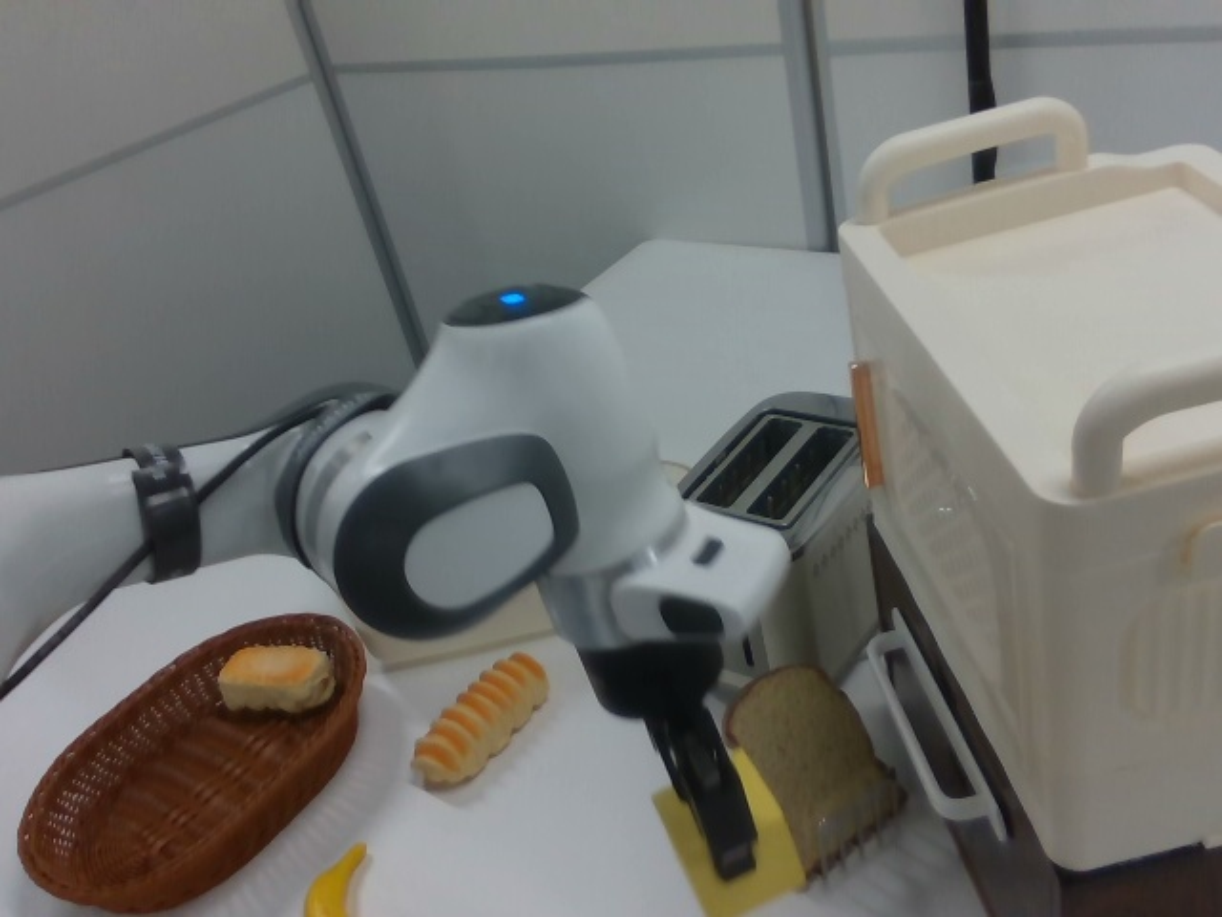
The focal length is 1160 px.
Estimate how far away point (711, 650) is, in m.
0.62
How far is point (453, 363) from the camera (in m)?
0.52
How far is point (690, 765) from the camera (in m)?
0.62
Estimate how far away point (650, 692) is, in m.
0.60
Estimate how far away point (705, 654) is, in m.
0.61
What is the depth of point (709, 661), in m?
0.61
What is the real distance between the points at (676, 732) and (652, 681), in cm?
3.6
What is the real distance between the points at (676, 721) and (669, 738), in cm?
1.6
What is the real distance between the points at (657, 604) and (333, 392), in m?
0.20
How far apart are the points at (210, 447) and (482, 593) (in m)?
0.17
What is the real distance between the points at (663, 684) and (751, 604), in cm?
8.1
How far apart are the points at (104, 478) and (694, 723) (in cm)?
31.8
